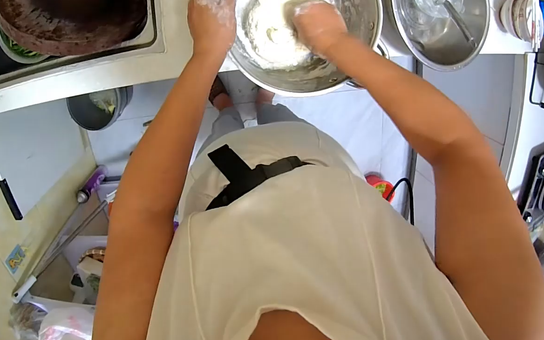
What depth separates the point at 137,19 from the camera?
479mm

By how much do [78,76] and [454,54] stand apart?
879 mm

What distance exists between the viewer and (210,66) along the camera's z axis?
34.7cm

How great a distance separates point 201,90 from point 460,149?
319 mm

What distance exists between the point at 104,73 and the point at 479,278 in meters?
0.659

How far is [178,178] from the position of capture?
0.351 metres

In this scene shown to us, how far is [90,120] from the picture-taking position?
125.7cm

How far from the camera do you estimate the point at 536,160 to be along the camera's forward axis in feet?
2.517

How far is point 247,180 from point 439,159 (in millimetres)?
243

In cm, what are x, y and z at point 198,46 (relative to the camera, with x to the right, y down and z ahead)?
(-10.0, -16.0, 34.4)

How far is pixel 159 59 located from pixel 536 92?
44.71 inches

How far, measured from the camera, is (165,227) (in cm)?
32.1

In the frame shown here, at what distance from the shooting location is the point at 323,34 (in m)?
0.367

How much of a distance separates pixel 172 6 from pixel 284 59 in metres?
0.242

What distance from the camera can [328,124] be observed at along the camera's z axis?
4.718 feet

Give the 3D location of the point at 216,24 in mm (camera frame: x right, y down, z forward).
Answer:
(-73, -184, 327)

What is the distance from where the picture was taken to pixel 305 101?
137.1 centimetres

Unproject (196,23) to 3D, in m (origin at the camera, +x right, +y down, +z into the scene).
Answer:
(-0.102, -0.188, 0.331)
